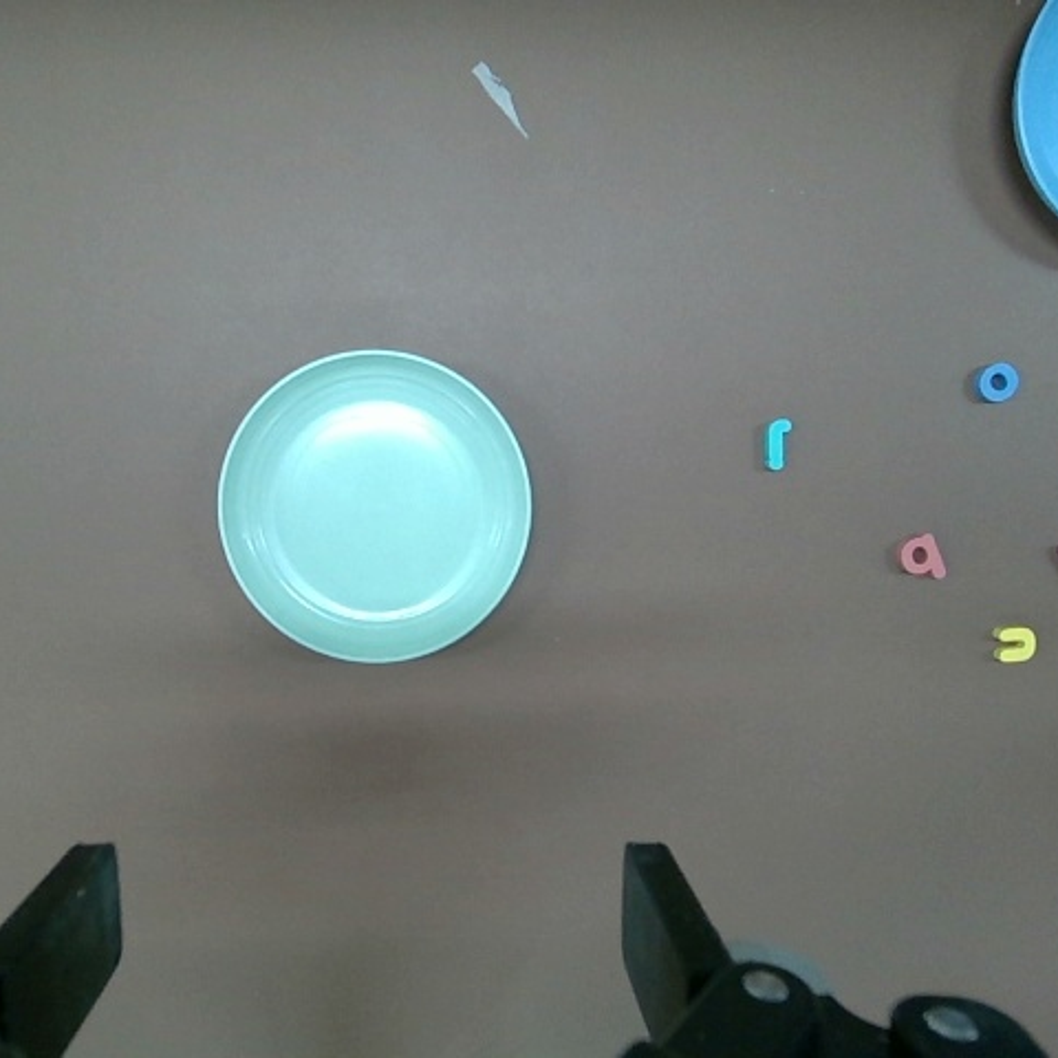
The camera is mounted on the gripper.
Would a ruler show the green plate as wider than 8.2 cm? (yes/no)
Yes.
